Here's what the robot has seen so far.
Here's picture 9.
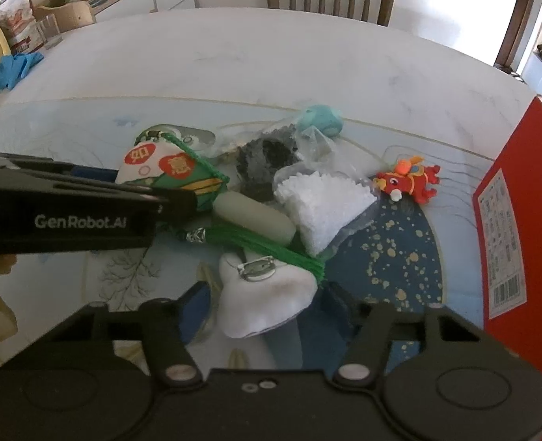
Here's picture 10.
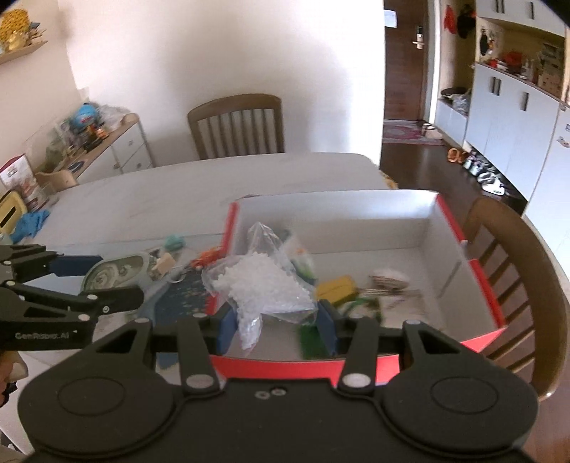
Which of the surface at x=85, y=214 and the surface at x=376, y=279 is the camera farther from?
the surface at x=85, y=214
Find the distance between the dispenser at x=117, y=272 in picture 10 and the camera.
about 187 mm
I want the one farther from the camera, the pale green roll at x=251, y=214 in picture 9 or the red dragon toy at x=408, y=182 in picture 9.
the red dragon toy
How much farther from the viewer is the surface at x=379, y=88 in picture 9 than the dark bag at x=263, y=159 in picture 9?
about 94 mm
